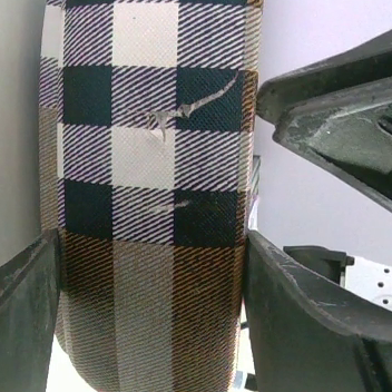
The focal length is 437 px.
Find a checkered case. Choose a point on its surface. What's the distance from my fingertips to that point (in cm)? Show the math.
Where the fingertips would meet: pixel (154, 239), depth ≈ 14.9 cm
Checkered case: pixel (150, 173), depth ≈ 12.6 cm
Forward = object depth - fingertip depth = 12.6 - 14.9 = -2.3 cm
Right of the fingertips ≈ -0.1 cm
Down from the fingertips ≈ -2.2 cm
Straight-line distance = √(forward² + right² + down²) = √((-2.3)² + (-0.1)² + (-2.2)²) = 3.2 cm
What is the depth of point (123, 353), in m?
0.14
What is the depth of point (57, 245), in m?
0.13
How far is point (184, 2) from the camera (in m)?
0.12
